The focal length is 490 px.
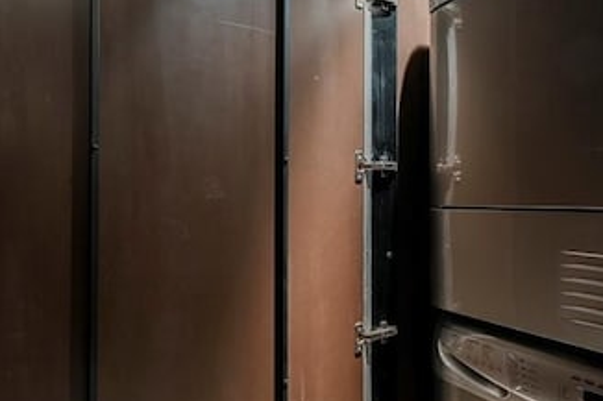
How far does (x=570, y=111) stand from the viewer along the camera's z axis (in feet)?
3.14

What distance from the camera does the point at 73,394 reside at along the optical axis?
100 cm

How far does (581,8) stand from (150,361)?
1118 millimetres

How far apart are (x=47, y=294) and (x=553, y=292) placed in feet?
3.31

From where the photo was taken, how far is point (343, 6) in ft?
4.26

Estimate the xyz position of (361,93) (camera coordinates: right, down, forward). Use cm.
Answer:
(15, -29, 132)

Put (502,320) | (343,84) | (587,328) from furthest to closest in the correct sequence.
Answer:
1. (343,84)
2. (502,320)
3. (587,328)

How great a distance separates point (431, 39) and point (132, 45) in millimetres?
759

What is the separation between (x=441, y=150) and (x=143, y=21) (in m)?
0.79

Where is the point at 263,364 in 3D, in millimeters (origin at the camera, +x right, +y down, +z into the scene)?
(-99, 408, 1210)

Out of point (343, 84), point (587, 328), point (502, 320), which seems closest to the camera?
point (587, 328)

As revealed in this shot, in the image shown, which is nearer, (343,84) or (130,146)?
(130,146)

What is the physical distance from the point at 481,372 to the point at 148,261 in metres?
0.79

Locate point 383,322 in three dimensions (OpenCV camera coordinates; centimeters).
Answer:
(22, 33, 135)

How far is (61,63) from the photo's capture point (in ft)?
3.26

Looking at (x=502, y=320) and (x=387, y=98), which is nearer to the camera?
(x=502, y=320)

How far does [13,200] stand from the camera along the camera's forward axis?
37.2 inches

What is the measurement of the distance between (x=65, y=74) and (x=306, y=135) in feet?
1.88

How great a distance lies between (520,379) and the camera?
1041 millimetres

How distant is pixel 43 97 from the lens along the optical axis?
98 cm

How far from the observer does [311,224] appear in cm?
126

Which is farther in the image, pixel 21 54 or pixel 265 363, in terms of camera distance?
pixel 265 363

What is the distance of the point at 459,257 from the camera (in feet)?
4.01
